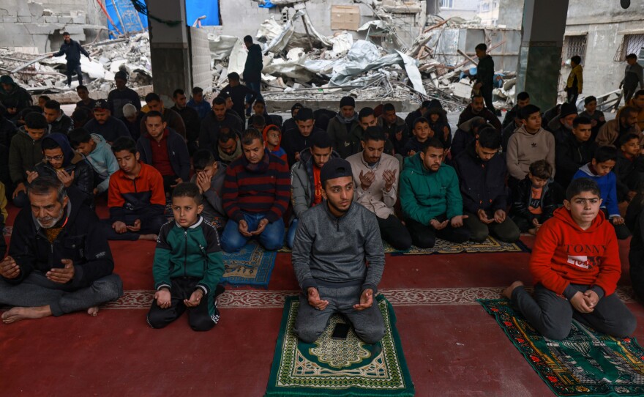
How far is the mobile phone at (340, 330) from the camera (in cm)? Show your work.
Opposite edges: (332, 331), (349, 331)
Actual size across the line of sight ~ 10.5 cm
Size in the image = 349 - 332 = 17 px
Focal length ~ 500 px
Depth = focal length * actual size / size in the image = 500 * 10.5 / 17 = 308.8 cm
